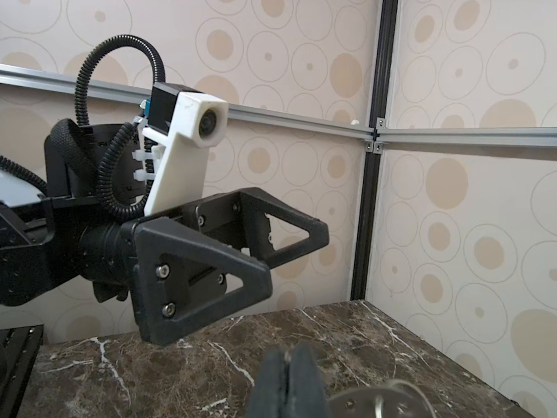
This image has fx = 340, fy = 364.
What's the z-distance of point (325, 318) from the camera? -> 79.3 cm
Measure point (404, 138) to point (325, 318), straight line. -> 43.9 cm
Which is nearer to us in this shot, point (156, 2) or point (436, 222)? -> point (156, 2)
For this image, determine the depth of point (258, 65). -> 73.2 cm
